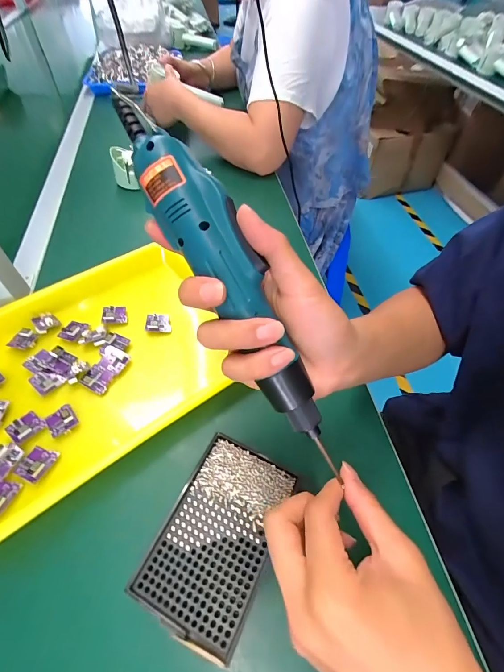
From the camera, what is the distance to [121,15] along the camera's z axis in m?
1.055

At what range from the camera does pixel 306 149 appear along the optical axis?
0.720 metres

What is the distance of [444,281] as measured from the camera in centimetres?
31.6

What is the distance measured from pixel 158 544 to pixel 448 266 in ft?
1.176

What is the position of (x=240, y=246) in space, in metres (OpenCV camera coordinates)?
(-0.007, -0.053, 0.193)

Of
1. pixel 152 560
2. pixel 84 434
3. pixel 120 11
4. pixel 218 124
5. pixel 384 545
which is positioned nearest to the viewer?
pixel 384 545

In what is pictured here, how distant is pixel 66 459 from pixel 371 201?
1.803m

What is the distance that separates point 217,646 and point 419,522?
18.8 centimetres

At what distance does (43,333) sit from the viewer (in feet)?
1.284

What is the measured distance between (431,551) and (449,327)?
0.673 ft

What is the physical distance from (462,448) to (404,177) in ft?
6.379

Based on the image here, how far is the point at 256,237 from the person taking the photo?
0.625ft

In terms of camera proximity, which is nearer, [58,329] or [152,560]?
[152,560]

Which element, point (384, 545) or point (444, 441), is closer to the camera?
point (384, 545)

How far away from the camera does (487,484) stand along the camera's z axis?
315 millimetres

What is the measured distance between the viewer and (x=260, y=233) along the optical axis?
19.0 cm

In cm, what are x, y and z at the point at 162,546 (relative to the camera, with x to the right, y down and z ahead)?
(-7.2, 17.0, 26.3)

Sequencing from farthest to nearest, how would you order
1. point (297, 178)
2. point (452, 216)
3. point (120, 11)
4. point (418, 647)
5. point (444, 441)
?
point (452, 216), point (120, 11), point (297, 178), point (444, 441), point (418, 647)

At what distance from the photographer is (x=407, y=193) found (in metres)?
1.834

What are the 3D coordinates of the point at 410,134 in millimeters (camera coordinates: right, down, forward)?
(809, -1030, 1668)

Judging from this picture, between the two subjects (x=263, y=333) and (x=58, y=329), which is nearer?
(x=263, y=333)

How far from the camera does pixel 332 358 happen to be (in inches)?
8.58

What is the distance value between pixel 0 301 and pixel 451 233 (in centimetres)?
194.4
